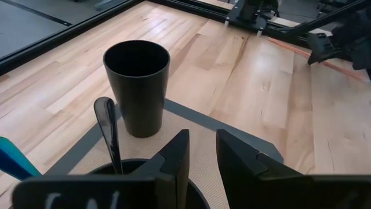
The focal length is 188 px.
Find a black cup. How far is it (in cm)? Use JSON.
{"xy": [137, 87], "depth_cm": 21.0}
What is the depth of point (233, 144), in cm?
8.2
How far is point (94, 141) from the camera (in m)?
0.286
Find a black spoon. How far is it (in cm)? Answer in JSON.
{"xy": [108, 133], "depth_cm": 18.4}
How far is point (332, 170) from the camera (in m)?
0.303
